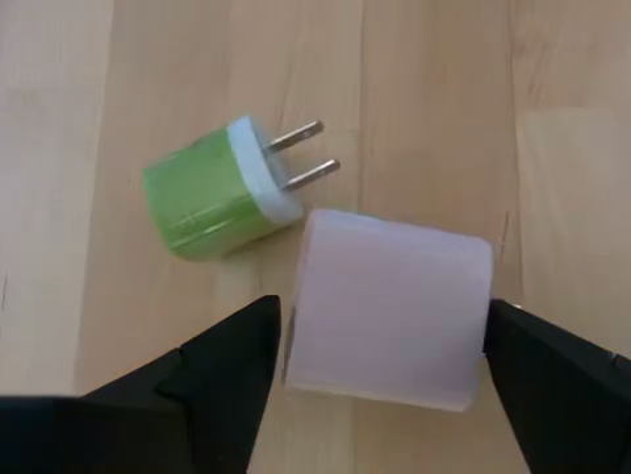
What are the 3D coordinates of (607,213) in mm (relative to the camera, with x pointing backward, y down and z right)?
(-115, -7, 83)

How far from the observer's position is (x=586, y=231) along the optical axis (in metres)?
0.12

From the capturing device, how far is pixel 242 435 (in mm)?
81

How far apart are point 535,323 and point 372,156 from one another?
7.0 centimetres

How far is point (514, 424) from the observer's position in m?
0.09

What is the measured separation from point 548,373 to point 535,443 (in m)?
0.02

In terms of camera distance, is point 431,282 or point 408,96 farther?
point 408,96

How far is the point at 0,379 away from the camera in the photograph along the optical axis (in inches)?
5.85

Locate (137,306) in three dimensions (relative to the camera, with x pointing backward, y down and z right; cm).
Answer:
(-14.2, 2.3, -5.8)

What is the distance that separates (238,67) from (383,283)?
3.76 inches

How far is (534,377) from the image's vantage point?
0.08 m

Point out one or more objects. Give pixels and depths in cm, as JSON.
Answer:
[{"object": "block", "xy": [389, 306], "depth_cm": 9.6}, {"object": "glossy green plug", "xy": [212, 196], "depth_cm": 11.2}]

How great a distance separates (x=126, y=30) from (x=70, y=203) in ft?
0.22

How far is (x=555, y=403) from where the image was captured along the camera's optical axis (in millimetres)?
72

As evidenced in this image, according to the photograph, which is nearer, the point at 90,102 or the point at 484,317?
the point at 484,317

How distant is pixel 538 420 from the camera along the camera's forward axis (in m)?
0.08

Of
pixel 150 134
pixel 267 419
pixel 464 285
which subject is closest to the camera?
pixel 464 285

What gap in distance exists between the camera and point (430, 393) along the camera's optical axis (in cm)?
9.5
